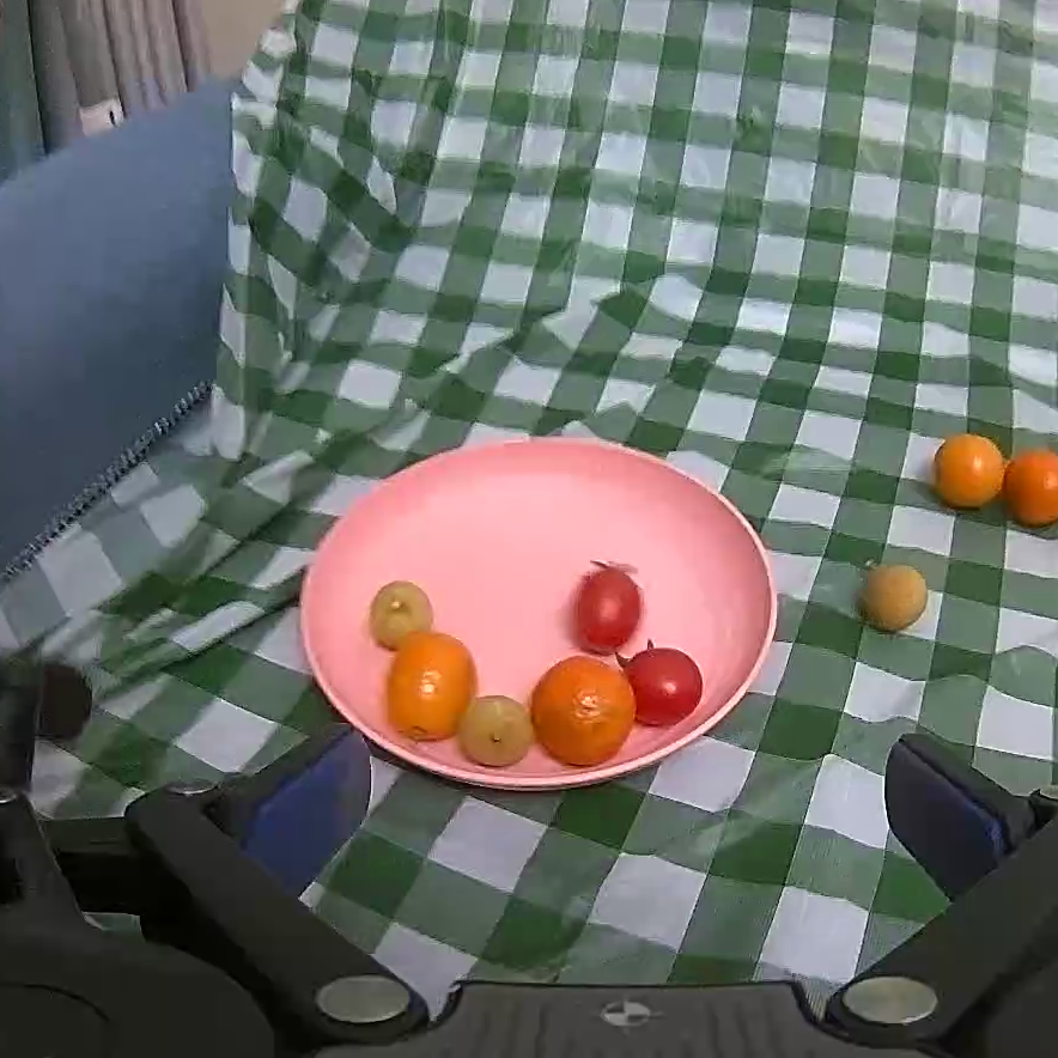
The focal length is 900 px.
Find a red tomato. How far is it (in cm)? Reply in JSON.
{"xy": [668, 687], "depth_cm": 32.8}
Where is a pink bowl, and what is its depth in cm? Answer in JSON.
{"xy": [494, 524], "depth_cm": 41.6}
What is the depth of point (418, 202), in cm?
59.4
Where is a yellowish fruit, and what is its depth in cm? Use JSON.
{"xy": [893, 595], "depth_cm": 37.4}
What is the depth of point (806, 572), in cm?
40.9
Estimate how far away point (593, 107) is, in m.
0.600
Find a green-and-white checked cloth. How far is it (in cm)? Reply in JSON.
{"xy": [767, 120], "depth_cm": 59.1}
